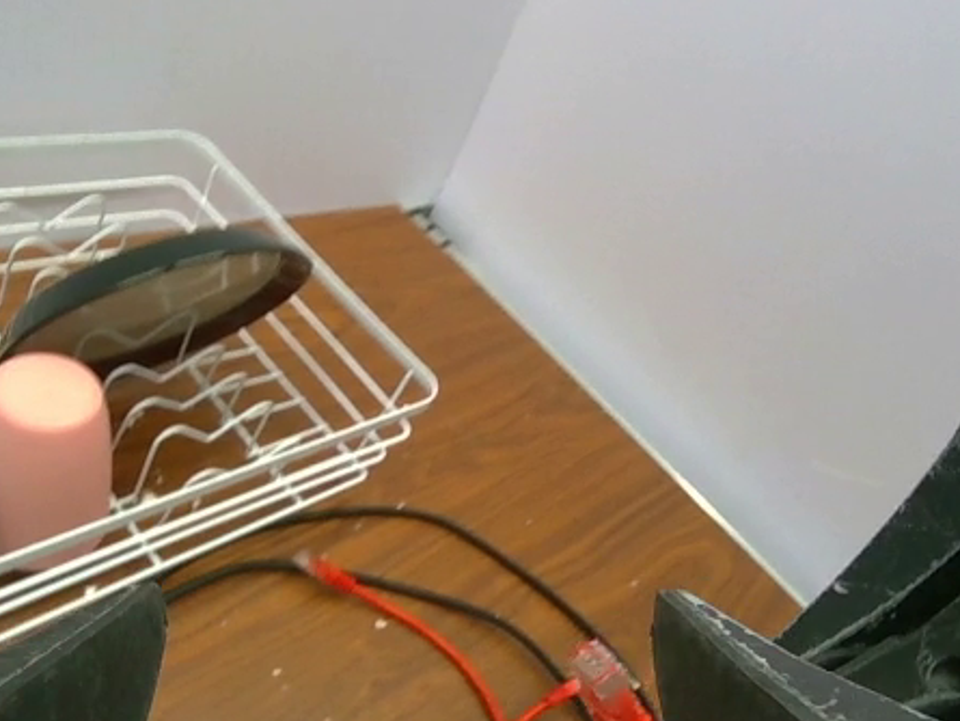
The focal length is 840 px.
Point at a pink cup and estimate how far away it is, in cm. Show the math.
Location: (42, 426)
Opposite edges: (22, 354), (55, 535)
Apparent size = sqrt((55 - 22)^2 + (535 - 354)^2) = 184 px
True size: about 9.7 cm
Distance = focal length * true size / apparent size = 840 * 9.7 / 184 = 44.3 cm
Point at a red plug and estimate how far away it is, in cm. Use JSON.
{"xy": [613, 702], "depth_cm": 18.8}
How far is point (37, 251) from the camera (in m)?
0.640
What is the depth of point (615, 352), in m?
0.888
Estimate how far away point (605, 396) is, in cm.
91.2
